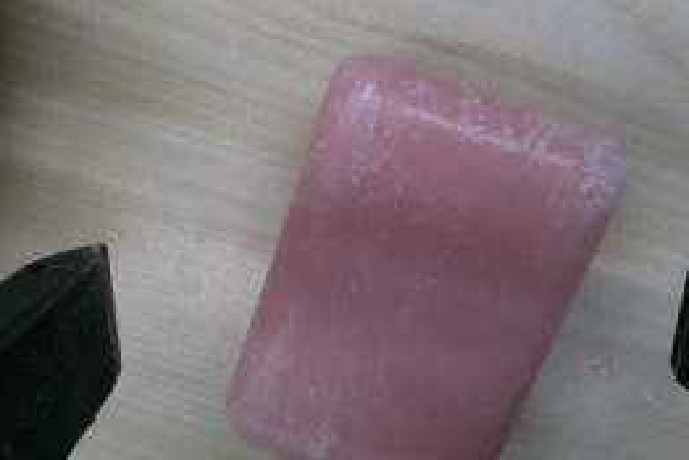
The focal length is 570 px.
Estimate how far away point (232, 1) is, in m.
0.123
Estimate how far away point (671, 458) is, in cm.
12.9
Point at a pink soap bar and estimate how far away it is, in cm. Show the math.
Pixel: (458, 193)
Opposite edges: (280, 239), (552, 336)
Apparent size = sqrt((552 - 280)^2 + (336 - 239)^2) = 289 px
Real size ≈ 5.0 cm
Distance = focal length * real size / apparent size = 570 * 5.0 / 289 = 9.9 cm
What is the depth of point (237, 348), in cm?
13.9
